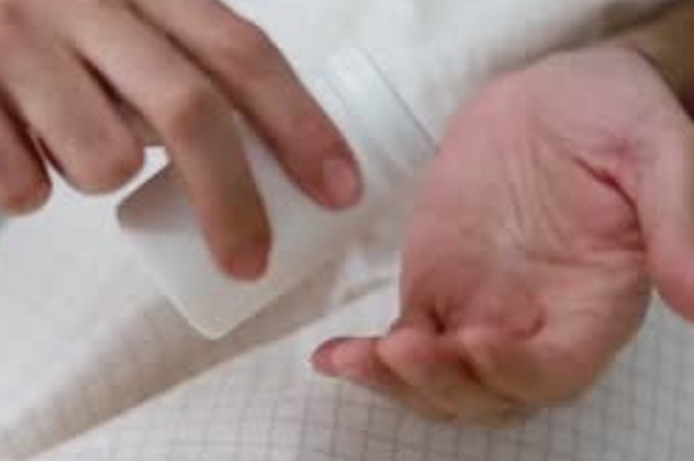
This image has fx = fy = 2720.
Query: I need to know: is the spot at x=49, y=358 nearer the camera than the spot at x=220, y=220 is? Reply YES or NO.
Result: NO.
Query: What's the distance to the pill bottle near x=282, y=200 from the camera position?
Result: 831 mm.
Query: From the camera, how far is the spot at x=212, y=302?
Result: 843 mm.
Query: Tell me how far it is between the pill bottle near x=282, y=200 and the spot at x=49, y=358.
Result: 224 mm.
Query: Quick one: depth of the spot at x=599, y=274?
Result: 893 mm.
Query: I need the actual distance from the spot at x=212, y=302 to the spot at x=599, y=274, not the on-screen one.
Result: 138 mm.
